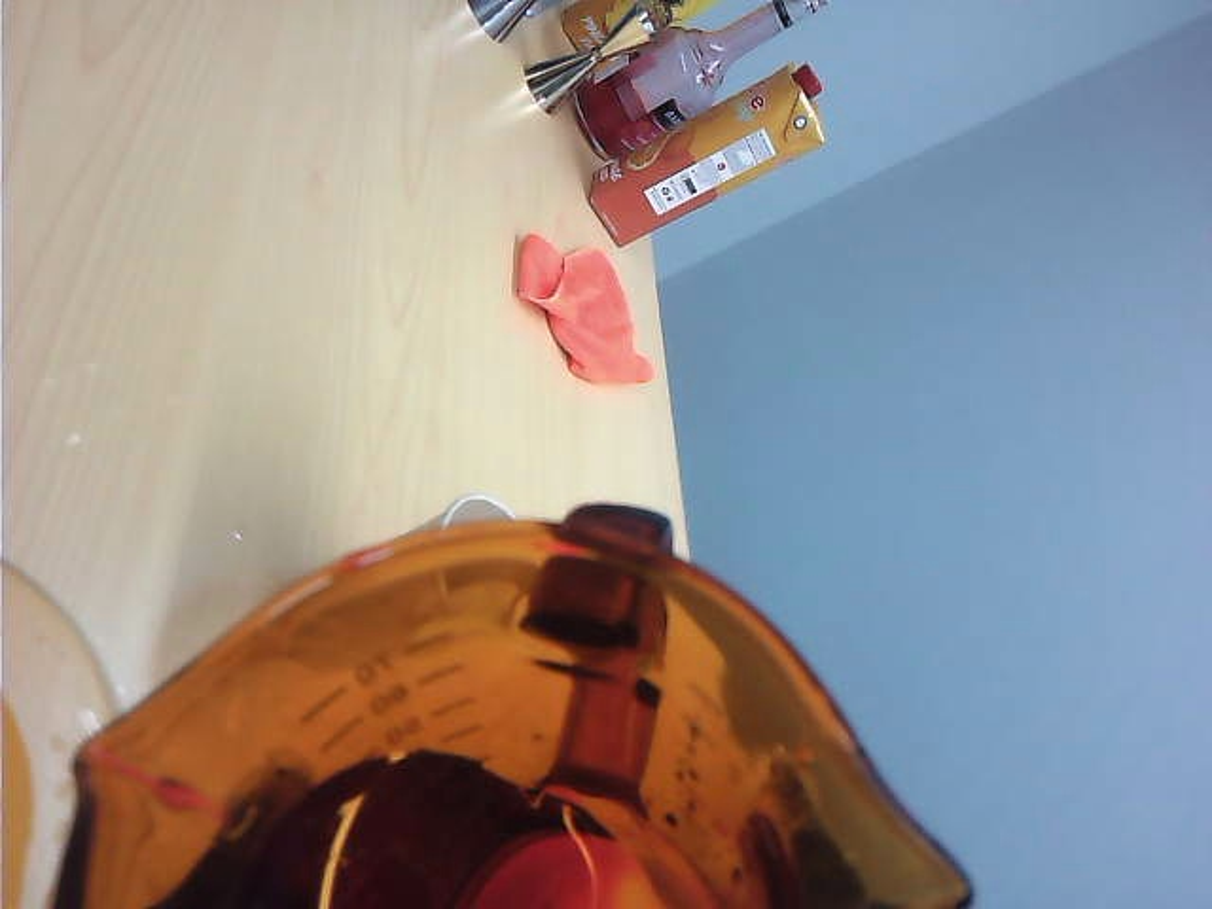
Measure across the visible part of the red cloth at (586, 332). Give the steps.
Actual size ≈ 12.3 cm
Endpoints: (552, 247), (606, 382)
Apparent size = √((606 − 552)² + (382 − 247)²) = 145 px
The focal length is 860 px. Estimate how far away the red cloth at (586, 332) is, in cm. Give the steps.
Distance from the camera = focal length × actual size ÷ apparent size = 860 × 12.3 ÷ 145 = 73.0 cm
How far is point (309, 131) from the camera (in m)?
0.517
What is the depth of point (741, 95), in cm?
83.5
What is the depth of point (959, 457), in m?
1.805
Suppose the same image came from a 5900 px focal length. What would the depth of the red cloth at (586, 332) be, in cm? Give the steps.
Distance from the camera = focal length × actual size ÷ apparent size = 5900 × 12.3 ÷ 145 = 500.5 cm
